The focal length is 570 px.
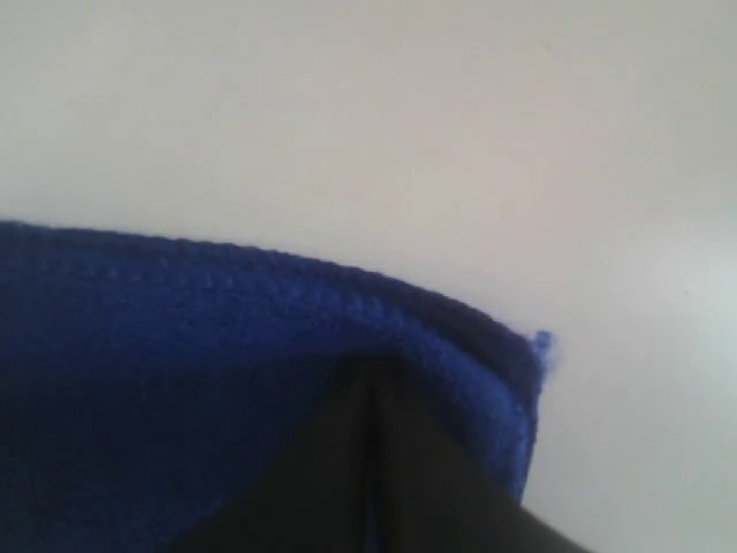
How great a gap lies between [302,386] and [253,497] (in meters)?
0.05

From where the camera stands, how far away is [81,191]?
0.11 metres

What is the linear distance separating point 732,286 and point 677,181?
0.03 m

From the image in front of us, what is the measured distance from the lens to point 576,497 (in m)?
0.13

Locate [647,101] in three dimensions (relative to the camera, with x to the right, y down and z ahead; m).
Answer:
(0.067, -0.036, 0.136)

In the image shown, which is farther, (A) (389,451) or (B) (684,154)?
(B) (684,154)

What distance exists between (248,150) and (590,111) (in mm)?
80

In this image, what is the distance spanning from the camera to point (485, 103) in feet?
0.43

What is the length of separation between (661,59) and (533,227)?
5.2 cm

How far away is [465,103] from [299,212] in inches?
1.82

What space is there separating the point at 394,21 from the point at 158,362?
0.298ft

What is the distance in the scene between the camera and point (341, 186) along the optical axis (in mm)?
127

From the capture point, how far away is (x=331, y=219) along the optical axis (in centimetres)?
12.5

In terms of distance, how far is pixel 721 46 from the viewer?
0.14m

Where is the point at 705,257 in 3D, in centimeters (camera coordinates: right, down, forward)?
(8.0, 0.1, 13.6)

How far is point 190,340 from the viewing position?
0.383 feet

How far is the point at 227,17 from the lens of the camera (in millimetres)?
124

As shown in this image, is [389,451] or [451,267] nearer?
[389,451]

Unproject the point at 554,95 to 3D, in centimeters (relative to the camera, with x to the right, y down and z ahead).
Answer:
(4.4, -3.7, 13.4)

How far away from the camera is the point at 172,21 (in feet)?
0.40

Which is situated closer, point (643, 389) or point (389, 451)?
point (389, 451)
